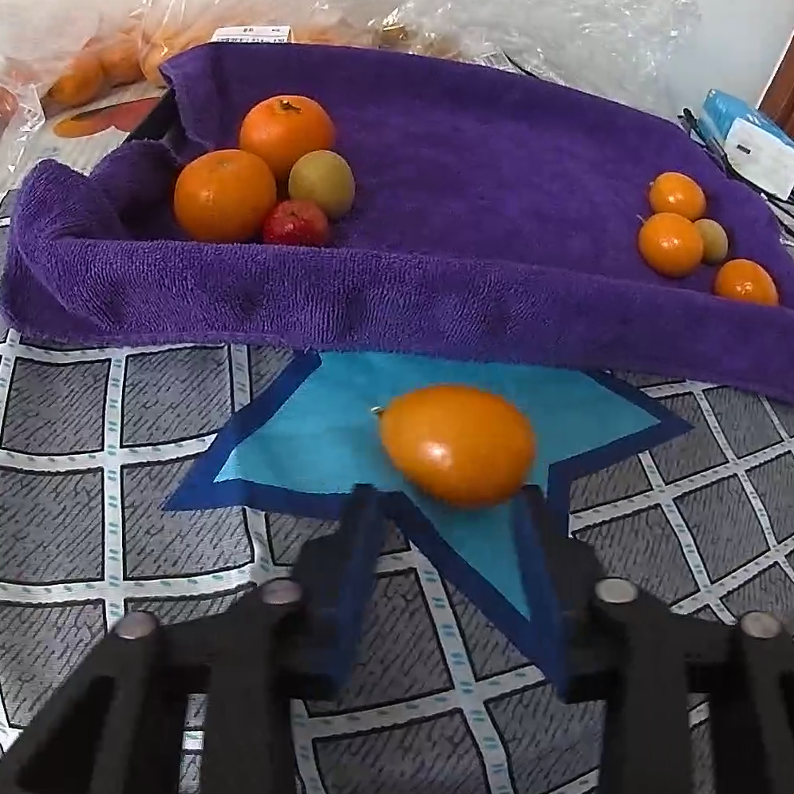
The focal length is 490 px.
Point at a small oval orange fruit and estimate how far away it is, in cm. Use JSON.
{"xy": [456, 443], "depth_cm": 11.8}
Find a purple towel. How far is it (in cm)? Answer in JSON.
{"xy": [495, 203], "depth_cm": 22.1}
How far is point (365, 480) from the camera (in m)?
0.13
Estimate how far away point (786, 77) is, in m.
0.44
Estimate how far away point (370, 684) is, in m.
0.10
